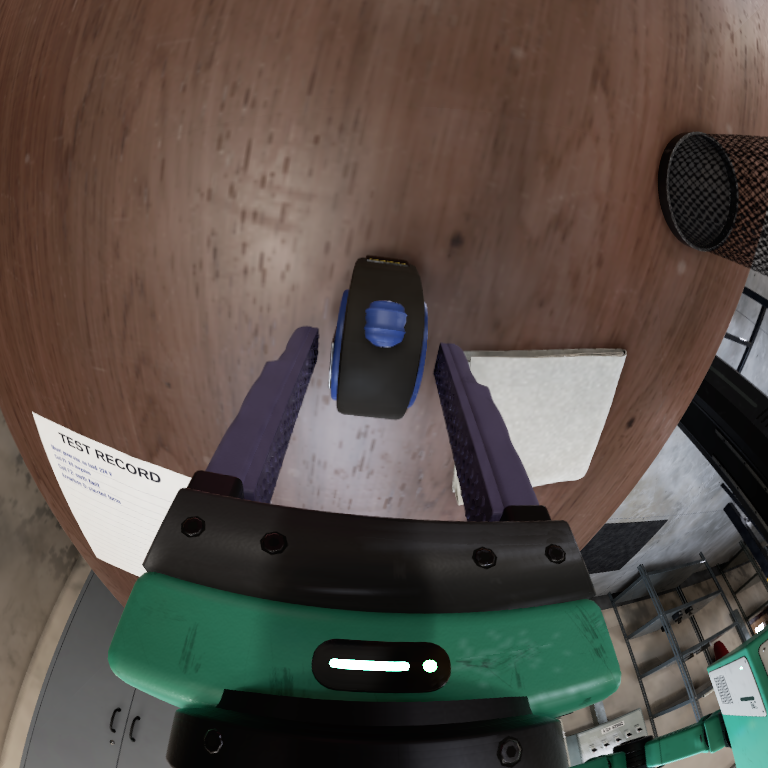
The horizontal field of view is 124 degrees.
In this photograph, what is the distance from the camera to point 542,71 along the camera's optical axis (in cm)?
12.2

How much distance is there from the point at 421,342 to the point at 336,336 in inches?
1.35

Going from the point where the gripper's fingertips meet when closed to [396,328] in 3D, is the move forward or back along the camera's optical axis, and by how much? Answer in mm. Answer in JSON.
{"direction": "back", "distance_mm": 36}

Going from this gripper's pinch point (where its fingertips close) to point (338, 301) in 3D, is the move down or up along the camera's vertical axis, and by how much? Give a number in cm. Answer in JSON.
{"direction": "up", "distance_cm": 3.0}

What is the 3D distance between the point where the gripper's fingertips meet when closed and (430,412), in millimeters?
80

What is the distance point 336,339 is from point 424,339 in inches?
1.42

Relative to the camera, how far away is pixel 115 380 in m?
0.216

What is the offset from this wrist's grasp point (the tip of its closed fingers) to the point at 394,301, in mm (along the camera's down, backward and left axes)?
(-17, 29, -7)

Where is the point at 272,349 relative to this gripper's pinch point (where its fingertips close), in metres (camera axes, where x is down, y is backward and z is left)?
(-0.005, -0.039, 0.065)

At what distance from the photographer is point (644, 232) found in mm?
165

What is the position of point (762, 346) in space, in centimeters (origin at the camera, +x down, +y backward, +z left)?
(-17.8, -98.1, -179.7)

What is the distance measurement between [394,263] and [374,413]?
2.92 inches

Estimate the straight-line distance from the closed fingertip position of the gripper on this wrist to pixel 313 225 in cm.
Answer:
7.5

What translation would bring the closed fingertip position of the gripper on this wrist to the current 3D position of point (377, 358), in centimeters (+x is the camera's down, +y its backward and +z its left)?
(0.6, 3.1, 0.0)

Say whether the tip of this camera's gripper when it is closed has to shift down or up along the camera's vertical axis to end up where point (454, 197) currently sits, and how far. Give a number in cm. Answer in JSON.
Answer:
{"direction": "up", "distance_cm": 8.0}

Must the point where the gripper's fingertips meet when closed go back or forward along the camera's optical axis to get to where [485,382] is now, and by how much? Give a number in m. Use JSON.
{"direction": "forward", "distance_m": 0.046}

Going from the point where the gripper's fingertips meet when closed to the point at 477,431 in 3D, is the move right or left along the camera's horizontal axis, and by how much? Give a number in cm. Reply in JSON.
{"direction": "right", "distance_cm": 3.2}

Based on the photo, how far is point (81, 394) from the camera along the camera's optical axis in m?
0.223

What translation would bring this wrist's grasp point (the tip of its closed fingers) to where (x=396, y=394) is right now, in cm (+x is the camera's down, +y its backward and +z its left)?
(2.0, 2.2, -0.8)

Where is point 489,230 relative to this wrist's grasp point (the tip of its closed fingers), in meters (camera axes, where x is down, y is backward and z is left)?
(-0.066, -0.004, -0.059)
